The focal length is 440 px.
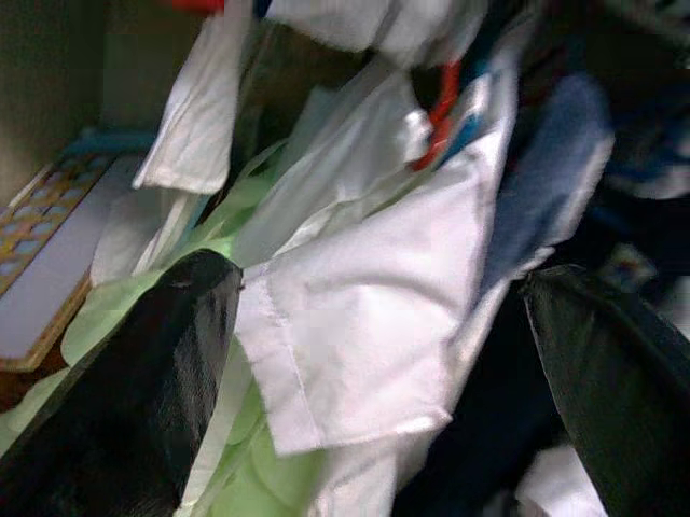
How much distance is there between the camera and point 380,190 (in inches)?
11.24

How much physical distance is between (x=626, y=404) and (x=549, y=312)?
2.6cm

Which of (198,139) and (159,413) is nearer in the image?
(159,413)

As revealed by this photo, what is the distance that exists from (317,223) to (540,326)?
9.13 inches

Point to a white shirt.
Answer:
(367, 324)

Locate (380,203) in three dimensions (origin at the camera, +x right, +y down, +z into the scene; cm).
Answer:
(2.2, -3.3, 28.1)

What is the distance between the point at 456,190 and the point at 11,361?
51.1 cm

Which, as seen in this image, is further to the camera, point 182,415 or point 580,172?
point 580,172

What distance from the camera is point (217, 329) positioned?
0.086 m

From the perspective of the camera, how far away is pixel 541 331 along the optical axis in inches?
3.86

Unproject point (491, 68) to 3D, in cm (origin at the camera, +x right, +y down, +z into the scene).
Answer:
(9.2, -11.9, 27.8)

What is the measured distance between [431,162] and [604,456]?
0.656 ft

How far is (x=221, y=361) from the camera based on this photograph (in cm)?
9.2

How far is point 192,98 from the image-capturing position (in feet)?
1.069

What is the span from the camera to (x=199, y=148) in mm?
354

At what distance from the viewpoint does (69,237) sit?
606mm

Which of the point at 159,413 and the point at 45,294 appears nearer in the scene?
the point at 159,413

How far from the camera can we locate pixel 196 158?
14.12 inches
